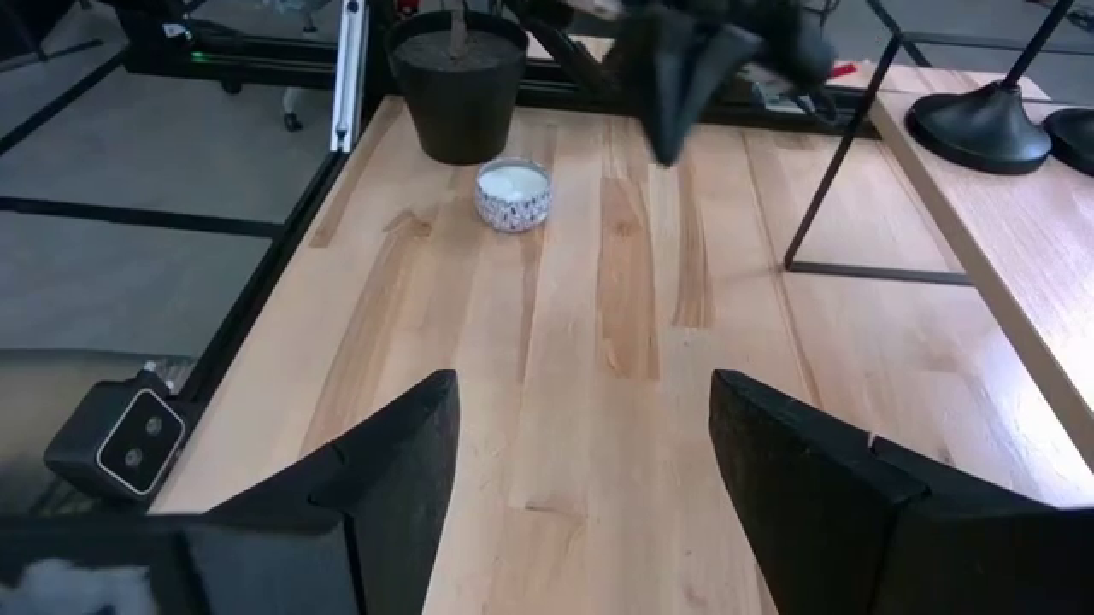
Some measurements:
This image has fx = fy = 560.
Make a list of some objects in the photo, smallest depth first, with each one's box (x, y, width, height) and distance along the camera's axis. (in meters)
- wooden shelf board: [872, 92, 222, 374]; 0.243 m
- black lamp base: [906, 82, 145, 92]; 0.282 m
- speckled white candle: [479, 164, 68, 38]; 0.437 m
- black plant pot: [385, 12, 143, 152]; 0.463 m
- black metal frame: [0, 14, 879, 410]; 0.578 m

